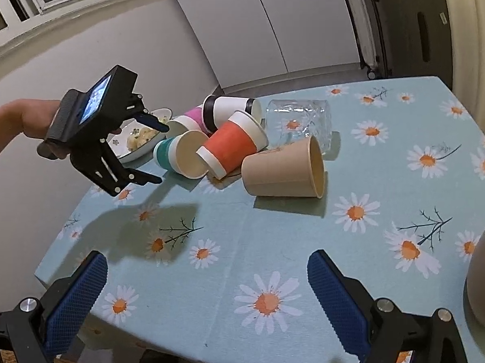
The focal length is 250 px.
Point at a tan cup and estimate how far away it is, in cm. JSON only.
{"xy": [290, 169], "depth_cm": 24.6}
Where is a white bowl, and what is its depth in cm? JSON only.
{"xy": [119, 142], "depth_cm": 63.8}
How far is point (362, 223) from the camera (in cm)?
21.8
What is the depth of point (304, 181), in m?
0.24
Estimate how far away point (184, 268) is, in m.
0.28
